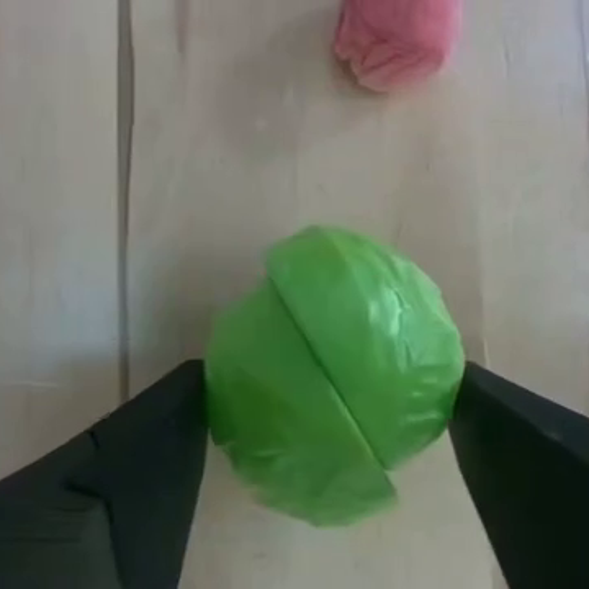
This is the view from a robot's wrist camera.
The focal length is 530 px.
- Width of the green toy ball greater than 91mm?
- no
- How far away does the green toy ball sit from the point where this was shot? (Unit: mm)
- 85mm
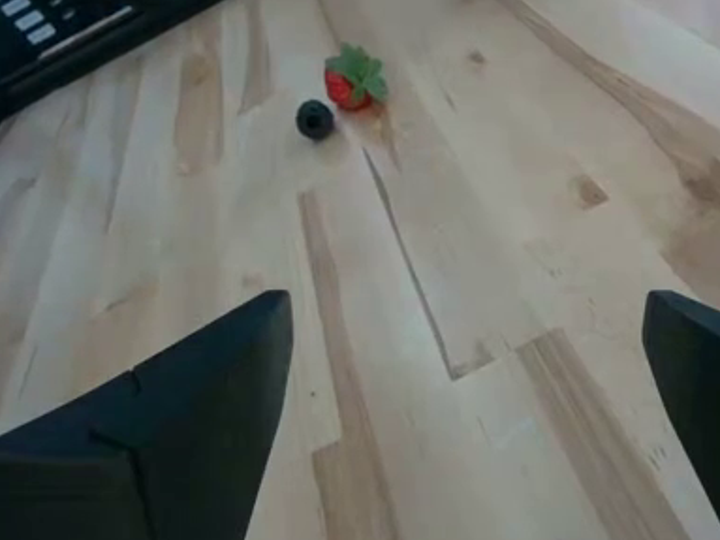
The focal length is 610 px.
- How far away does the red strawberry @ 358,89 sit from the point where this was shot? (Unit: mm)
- 374mm
